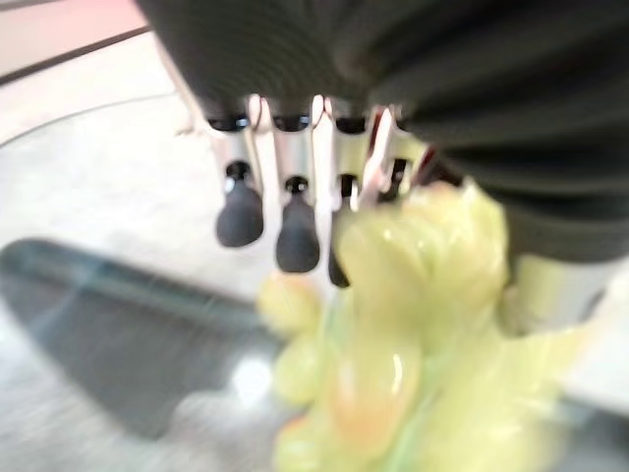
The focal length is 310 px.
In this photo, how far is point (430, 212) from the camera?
91 millimetres

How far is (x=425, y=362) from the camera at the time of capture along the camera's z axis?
9.1 cm

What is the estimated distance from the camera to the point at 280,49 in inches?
2.58

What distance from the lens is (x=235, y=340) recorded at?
0.20 m

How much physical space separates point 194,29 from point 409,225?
67 mm

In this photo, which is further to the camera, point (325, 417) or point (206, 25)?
point (325, 417)

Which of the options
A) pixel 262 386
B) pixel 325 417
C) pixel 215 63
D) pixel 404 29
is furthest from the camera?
pixel 262 386

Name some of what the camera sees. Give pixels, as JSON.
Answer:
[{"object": "grapes", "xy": [413, 344]}]

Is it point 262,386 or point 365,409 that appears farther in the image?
point 262,386

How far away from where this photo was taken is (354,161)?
12.9 cm

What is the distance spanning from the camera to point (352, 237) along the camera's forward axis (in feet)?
0.35

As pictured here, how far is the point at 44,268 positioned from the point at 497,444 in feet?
0.89

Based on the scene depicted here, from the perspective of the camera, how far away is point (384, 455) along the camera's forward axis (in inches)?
3.73

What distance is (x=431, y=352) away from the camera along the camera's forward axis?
9.1 cm

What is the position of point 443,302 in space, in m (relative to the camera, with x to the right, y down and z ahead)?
(0.035, 0.013, 0.087)

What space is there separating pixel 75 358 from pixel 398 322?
0.616 ft

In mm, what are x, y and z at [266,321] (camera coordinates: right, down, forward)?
(-38, 47, 218)

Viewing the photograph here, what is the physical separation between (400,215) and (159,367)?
17.1 centimetres
